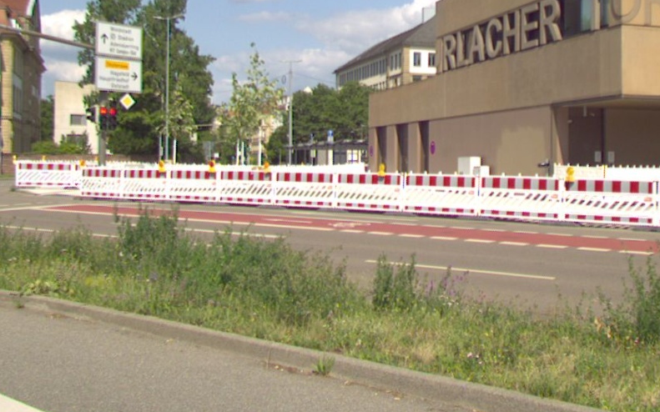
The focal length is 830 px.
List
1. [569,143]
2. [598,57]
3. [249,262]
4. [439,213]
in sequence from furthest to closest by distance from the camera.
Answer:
1. [569,143]
2. [598,57]
3. [439,213]
4. [249,262]

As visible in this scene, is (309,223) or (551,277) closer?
(551,277)

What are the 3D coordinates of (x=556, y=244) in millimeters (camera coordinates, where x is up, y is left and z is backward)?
(-644, -3887, -14131)

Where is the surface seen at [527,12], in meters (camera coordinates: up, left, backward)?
(5.93, -6.30, -25.68)

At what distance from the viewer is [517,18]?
26276mm

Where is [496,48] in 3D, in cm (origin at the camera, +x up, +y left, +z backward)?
(519, -571, -2768)

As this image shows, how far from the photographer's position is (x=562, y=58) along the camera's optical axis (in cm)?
2369

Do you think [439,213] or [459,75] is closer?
[439,213]

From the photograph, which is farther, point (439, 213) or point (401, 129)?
point (401, 129)

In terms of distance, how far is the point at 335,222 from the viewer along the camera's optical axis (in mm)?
18526

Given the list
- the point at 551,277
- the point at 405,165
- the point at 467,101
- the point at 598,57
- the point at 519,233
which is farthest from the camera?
the point at 405,165

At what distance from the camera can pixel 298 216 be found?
20.9 meters

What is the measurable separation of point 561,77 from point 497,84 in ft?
13.7

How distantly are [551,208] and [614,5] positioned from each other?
5.51 metres

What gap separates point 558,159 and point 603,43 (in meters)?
4.03

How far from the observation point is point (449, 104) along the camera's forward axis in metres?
31.9

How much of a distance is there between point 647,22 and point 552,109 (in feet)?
13.6

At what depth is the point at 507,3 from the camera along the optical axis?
26779mm

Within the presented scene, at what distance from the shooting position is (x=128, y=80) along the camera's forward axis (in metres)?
30.3

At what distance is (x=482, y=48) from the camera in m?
29.2

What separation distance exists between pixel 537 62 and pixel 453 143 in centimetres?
693

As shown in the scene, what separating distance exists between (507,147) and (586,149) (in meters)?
3.02

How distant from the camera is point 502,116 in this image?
2739 centimetres
